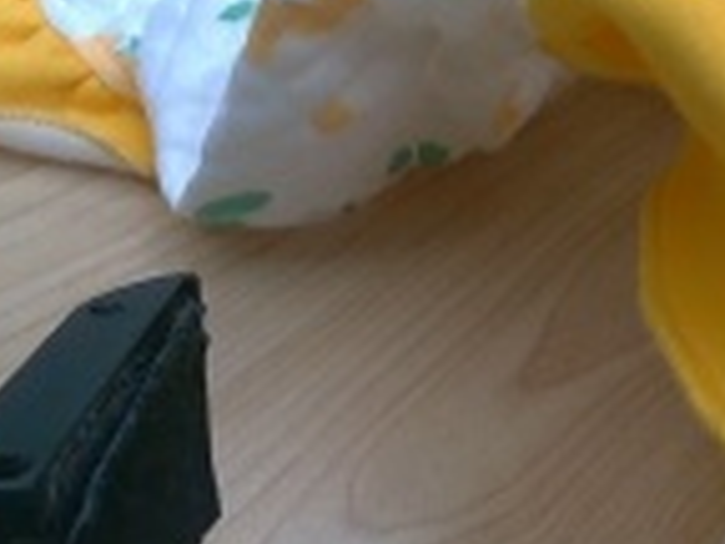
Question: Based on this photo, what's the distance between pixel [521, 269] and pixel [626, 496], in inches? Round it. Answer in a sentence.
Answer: The estimated distance from pixel [626, 496] to pixel [521, 269] is 2 in.

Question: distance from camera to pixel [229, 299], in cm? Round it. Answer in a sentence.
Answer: Along the camera's viewing axis, pixel [229, 299] is 21 cm out.

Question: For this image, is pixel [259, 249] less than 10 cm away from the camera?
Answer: No.

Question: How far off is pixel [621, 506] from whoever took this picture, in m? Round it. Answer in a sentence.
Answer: Pixel [621, 506] lies at roughly 0.19 m from the camera.

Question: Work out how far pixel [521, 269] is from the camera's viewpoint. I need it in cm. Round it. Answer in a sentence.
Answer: The range from the camera to pixel [521, 269] is 22 cm.

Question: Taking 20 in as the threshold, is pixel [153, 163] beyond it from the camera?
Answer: No.

